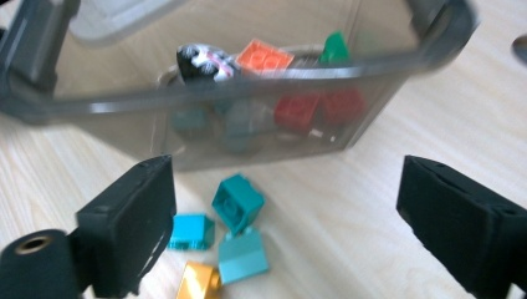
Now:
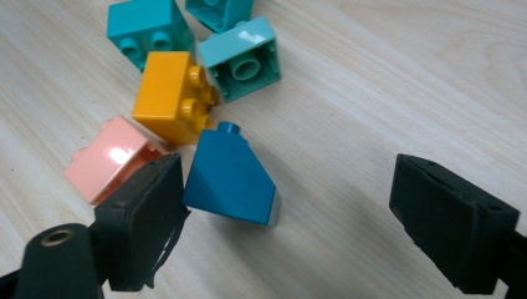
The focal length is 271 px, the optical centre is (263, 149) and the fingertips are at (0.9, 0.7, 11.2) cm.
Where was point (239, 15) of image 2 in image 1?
[247, 224]
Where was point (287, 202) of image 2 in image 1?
out of view
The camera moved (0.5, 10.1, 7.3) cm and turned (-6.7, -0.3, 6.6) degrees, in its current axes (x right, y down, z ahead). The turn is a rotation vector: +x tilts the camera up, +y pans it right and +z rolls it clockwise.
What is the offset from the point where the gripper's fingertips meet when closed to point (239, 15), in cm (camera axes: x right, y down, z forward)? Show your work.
Match in image 1: (247, 224)
Lens distortion: small
Corrected for the turn = (247, 224) rotated by (6.7, 0.3, -6.6) degrees = (256, 192)
Parallax in y = 192 − 15 = 177 px
Pixels from centre = 192 − 149 = 43 px
Depth = (focal length × move down − pixels from centre × move ahead) ÷ parallax = (271 × 10.1 − 43 × 7.3) ÷ 177 = (2737.1 − 313.9) ÷ 177 = 2423.2 ÷ 177 = 13.7 cm
Right of the camera = (x − centre x) × depth ÷ focal length = (239 − 263) × 13.7 ÷ 271 = -1.2 cm
Down from the camera = (y − centre y) × depth ÷ focal length = (15 − 149) × 13.7 ÷ 271 = -6.8 cm
From the fingertips = (right, down, depth) − fingertips = (-1.2, -6.8, 13.7) − (0.9, 0.7, 11.2) = (-2.1, -7.5, 2.5) cm
Would the fingertips close on that exact spot? no
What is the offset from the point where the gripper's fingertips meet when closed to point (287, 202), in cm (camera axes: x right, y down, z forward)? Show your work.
Match in image 1: out of view, so can't triangulate
Depth ≈ 11.9 cm
Right of the camera = (x − centre x) × depth ÷ focal length = (287 − 263) × 11.9 ÷ 271 = 1.1 cm
Down from the camera = (y − centre y) × depth ÷ focal length = (202 − 149) × 11.9 ÷ 271 = 2.3 cm
From the fingertips = (right, down, depth) − fingertips = (1.1, 2.3, 11.9) − (0.9, 0.7, 11.2) = (0.2, 1.6, 0.7) cm
Would the fingertips close on that exact spot? maybe
